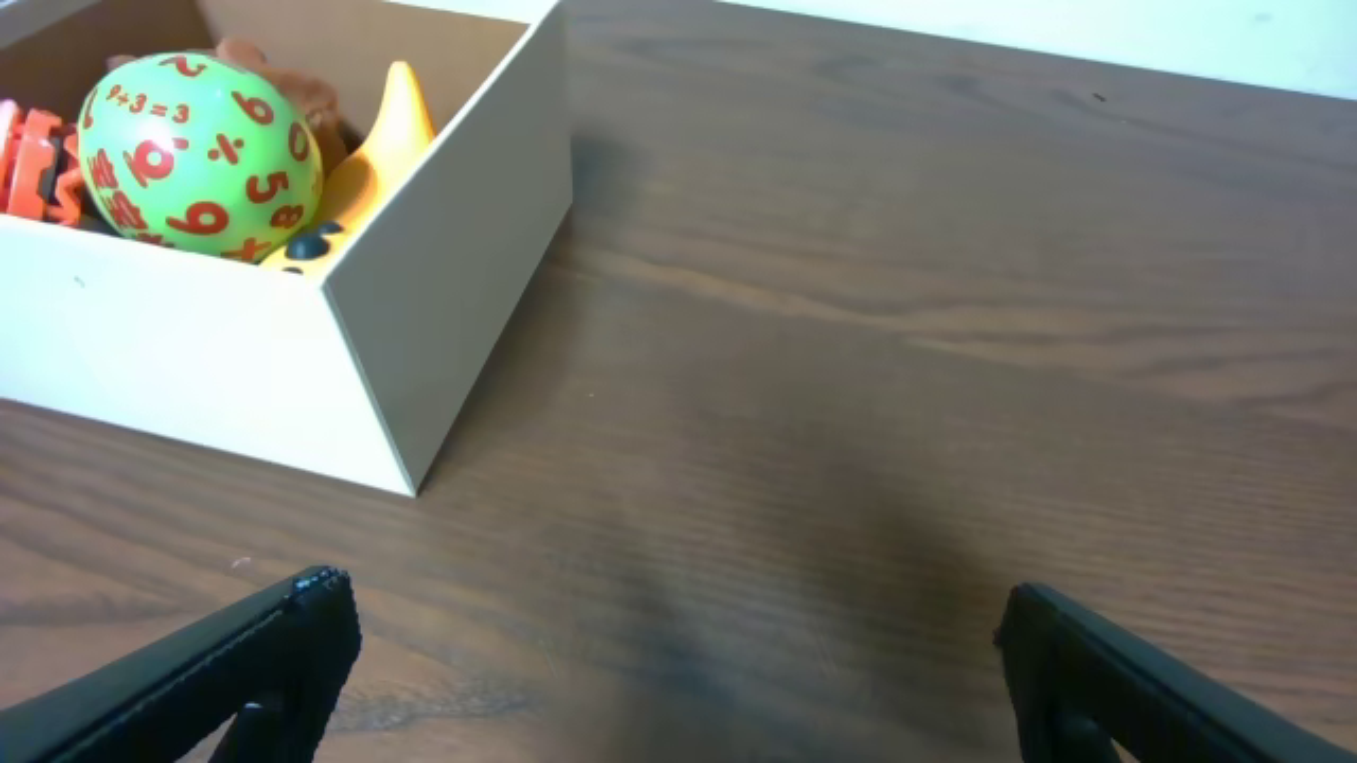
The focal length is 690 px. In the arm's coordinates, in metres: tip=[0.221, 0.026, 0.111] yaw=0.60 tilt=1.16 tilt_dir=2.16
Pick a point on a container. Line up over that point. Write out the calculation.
Container: pixel (403, 297)
Going straight down, the gripper lands: below the image
Error right in the image ~ -0.079 m
Error up in the image ~ 0.116 m
Image right, in the arm's axes = (cos(yaw), sin(yaw)) = (cos(0.60), sin(0.60)) = (0.825, 0.565)
Image up, in the arm's axes = (-sin(yaw), cos(yaw)) = (-0.565, 0.825)
Move = error right * image right + error up * image up = -0.079 * (0.825, 0.565) + 0.116 * (-0.565, 0.825) = (-0.131, 0.051) m
New position = tip + move = (0.221, 0.026) + (-0.131, 0.051) = (0.090, 0.077) m
Length of the move = sqrt((-0.131)**2 + 0.051**2) = 0.141 m
Lined up before moving (within 0.02 m)? 0.141 >= 0.02, so no
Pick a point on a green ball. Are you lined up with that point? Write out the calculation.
Green ball: pixel (198, 155)
Going straight down, the gripper lands: below the image
Error right in the image ~ -0.135 m
Error up in the image ~ 0.139 m
Image right, in the arm's axes = (cos(yaw), sin(yaw)) = (cos(0.60), sin(0.60)) = (0.825, 0.565)
Image up, in the arm's axes = (-sin(yaw), cos(yaw)) = (-0.565, 0.825)
Move = error right * image right + error up * image up = -0.135 * (0.825, 0.565) + 0.139 * (-0.565, 0.825) = (-0.190, 0.038) m
New position = tip + move = (0.221, 0.026) + (-0.190, 0.038) = (0.031, 0.064) m
Length of the move = sqrt((-0.190)**2 + 0.038**2) = 0.194 m
Lined up (within 0.02 m)? 0.194 >= 0.02, so no
